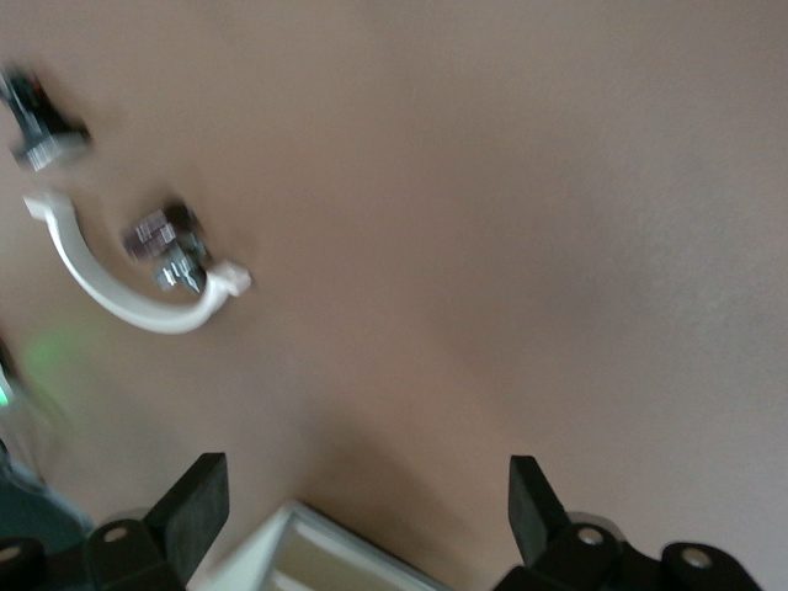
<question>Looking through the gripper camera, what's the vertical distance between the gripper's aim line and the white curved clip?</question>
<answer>up: 4.7 inches</answer>
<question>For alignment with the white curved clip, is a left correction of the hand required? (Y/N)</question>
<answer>Y</answer>
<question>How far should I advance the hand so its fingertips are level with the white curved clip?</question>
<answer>9.8 inches</answer>
